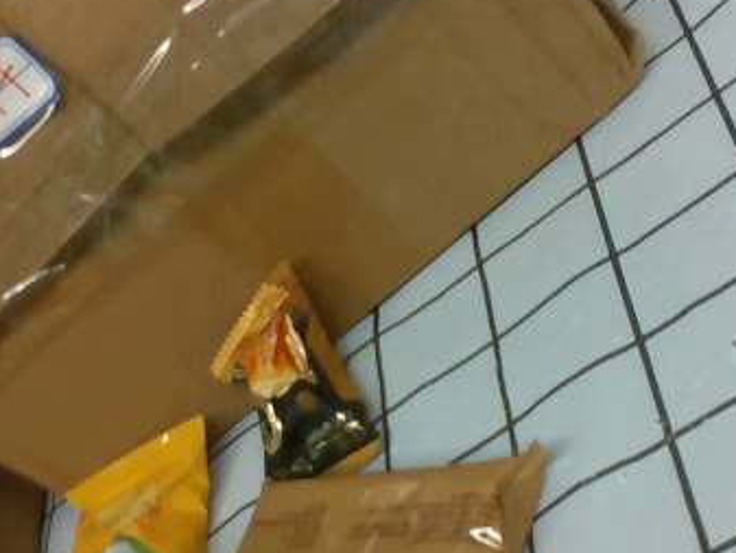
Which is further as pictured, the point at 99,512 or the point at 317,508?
the point at 99,512

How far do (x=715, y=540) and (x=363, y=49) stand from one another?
7.49 inches

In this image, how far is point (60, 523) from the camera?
56.3 centimetres

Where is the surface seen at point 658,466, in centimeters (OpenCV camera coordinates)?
(7.8, 5.1, 35.0)

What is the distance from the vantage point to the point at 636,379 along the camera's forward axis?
0.376 metres

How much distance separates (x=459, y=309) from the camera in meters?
0.456

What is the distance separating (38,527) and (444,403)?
0.228 m

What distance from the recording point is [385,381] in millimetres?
460

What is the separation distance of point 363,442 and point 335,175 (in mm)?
90

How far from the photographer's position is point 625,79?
454mm

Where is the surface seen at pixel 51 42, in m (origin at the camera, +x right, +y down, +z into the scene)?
(-0.093, -0.068, 0.403)

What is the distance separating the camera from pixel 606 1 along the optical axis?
18.30 inches

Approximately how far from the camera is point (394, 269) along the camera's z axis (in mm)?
482

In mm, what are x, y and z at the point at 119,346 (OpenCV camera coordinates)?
(-89, 25, 476)

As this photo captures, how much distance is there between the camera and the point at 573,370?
0.396m

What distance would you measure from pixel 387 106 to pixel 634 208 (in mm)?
87

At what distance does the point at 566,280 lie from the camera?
1.392 feet

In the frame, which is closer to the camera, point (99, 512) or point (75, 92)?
point (75, 92)

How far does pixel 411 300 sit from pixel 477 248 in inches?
1.23

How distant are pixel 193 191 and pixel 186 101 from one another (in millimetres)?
35
